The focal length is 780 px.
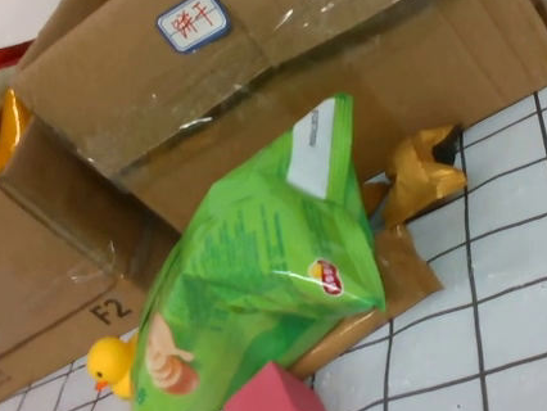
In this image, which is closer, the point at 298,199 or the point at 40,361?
the point at 298,199

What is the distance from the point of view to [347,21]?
41.3 centimetres

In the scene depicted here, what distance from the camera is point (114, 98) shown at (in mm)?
444

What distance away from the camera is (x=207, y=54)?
0.428 metres

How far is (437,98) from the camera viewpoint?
18.12 inches

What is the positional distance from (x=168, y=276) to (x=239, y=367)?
0.189ft

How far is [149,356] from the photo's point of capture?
0.381 m

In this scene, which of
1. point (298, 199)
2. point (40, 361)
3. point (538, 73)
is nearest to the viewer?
point (298, 199)

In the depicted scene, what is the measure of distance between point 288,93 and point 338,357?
155 mm

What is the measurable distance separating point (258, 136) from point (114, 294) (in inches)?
5.78

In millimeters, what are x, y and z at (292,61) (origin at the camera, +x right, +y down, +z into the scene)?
(10, -81, 438)

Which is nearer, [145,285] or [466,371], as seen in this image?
[466,371]

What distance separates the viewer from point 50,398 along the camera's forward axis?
1.858 feet

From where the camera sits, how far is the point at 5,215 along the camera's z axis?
47.0 cm

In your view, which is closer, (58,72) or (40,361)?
(58,72)

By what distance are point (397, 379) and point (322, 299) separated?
0.268 feet

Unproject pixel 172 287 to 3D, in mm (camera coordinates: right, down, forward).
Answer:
(-47, 38, 364)

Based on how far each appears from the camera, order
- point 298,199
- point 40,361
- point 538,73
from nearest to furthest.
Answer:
point 298,199, point 538,73, point 40,361

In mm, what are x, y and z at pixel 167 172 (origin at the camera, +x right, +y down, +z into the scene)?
(-66, -21, 492)

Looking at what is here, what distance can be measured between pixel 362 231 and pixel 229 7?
144 mm

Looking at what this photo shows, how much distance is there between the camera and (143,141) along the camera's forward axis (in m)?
0.467

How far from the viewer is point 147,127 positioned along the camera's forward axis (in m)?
0.459

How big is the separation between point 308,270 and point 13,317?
0.280 metres
